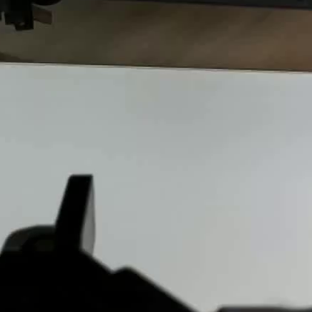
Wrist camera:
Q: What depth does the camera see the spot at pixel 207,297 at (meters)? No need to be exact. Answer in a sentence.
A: From the viewpoint of this photo, the spot at pixel 207,297 is 0.67 meters away.
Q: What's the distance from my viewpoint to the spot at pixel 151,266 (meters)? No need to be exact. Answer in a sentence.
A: From the viewpoint of this photo, the spot at pixel 151,266 is 0.66 meters away.
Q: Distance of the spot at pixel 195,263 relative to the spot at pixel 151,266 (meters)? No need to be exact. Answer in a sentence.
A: The vector from the spot at pixel 151,266 to the spot at pixel 195,263 has a length of 0.06 meters.
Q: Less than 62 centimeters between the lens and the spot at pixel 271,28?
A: No.
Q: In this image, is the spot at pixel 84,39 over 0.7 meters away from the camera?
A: Yes.
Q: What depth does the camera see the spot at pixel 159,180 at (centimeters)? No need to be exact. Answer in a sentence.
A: In camera coordinates, the spot at pixel 159,180 has a depth of 64 centimeters.
